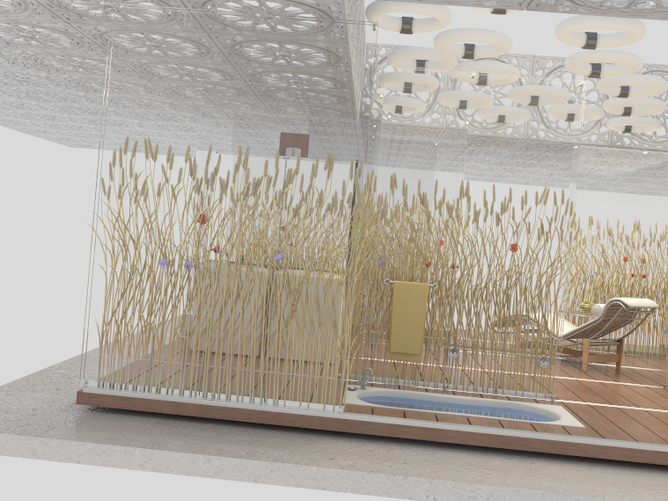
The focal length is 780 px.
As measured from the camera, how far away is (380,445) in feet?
16.8

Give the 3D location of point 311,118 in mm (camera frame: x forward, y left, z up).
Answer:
(5178, 147, 877)

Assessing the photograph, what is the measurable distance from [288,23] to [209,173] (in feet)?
3.71

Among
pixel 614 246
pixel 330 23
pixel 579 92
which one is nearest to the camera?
pixel 330 23

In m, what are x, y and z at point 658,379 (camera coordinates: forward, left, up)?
(8.13, -3.36, -1.33)

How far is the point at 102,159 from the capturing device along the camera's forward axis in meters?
5.25

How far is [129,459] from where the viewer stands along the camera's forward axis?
15.0 feet

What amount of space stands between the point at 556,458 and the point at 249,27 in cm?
352

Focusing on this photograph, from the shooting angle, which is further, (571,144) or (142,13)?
(571,144)

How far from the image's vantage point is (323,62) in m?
5.17

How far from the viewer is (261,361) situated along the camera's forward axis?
522cm

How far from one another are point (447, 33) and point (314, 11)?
173 cm

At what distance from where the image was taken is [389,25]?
671 centimetres

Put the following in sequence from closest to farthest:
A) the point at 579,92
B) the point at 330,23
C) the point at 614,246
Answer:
the point at 330,23, the point at 579,92, the point at 614,246

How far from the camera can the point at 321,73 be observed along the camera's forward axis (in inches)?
204

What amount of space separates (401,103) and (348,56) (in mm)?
1315

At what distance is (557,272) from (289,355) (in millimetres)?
2459

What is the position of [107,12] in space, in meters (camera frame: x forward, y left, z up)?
(6.22, 1.81, 1.90)

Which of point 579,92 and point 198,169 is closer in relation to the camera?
point 198,169

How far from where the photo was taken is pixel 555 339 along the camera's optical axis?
20.9 ft

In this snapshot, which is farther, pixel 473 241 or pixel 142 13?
pixel 473 241

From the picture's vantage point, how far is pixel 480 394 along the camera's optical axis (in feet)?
20.9

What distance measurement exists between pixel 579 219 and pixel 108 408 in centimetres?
674
